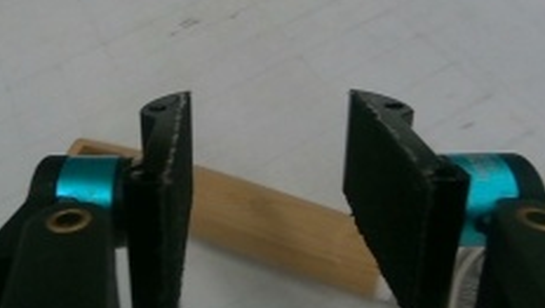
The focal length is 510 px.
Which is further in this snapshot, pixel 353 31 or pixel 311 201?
pixel 353 31

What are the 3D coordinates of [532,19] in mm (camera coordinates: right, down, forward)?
(107, -56, 220)

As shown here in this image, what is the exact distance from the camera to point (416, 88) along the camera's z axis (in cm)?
20.4

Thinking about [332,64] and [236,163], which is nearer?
[236,163]

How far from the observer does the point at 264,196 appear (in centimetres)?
16.3

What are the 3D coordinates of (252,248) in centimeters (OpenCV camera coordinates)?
(-0.7, 2.9, 16.2)

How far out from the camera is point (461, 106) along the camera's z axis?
198 millimetres

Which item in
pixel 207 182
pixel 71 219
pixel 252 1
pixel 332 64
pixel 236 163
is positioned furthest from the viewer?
pixel 252 1

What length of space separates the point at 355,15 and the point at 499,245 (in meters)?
0.175

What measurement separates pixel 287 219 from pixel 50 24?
0.548 ft

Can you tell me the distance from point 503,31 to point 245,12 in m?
0.110

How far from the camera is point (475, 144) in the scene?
0.189 m

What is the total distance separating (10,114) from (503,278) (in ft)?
0.675

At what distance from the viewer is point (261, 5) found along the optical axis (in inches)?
9.37

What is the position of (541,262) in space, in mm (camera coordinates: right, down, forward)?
(31, 12, 64)

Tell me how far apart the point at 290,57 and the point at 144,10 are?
80mm

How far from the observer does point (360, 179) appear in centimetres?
10.1

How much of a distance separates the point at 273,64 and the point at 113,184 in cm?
14.9

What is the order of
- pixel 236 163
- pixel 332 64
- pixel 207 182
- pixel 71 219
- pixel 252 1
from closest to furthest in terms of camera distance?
pixel 71 219 → pixel 207 182 → pixel 236 163 → pixel 332 64 → pixel 252 1

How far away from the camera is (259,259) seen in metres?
0.167

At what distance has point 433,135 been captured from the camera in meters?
0.192

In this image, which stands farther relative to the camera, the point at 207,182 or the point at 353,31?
the point at 353,31

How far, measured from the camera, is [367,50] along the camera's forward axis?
0.217 metres
